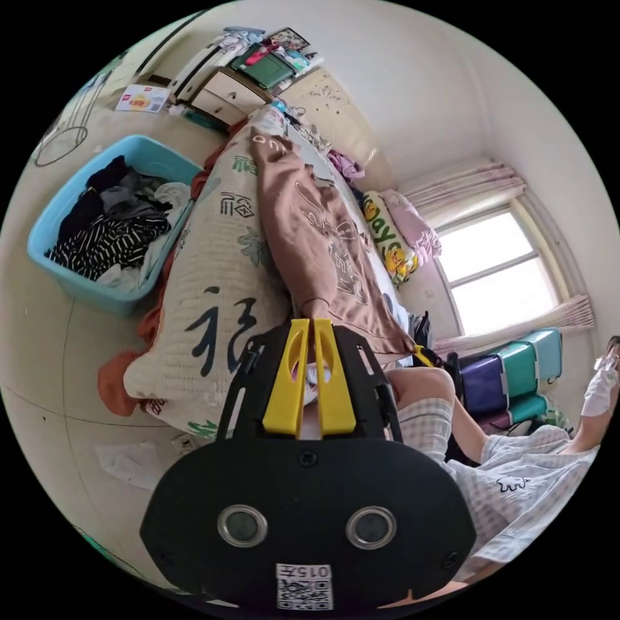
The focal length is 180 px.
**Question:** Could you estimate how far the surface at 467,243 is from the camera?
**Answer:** 165.9 cm

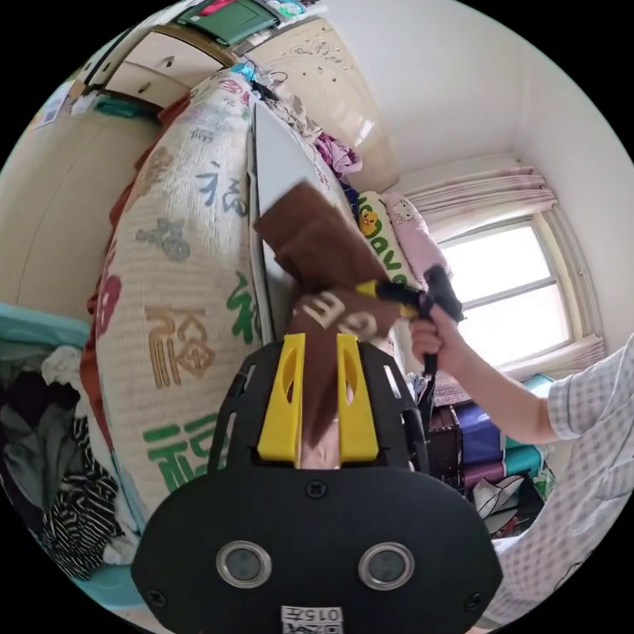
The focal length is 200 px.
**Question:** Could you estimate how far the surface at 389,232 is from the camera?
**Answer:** 134.6 cm

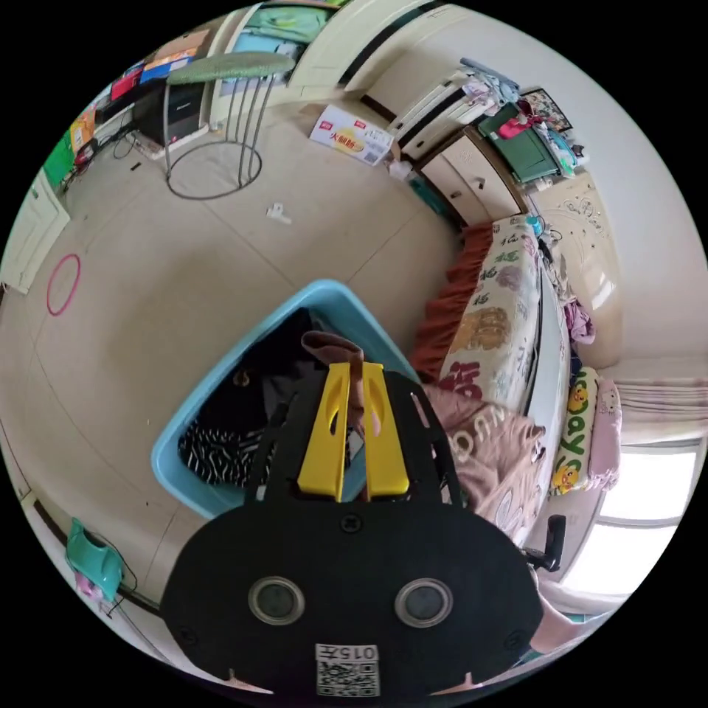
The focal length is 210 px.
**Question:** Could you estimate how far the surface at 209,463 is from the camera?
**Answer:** 33.3 cm

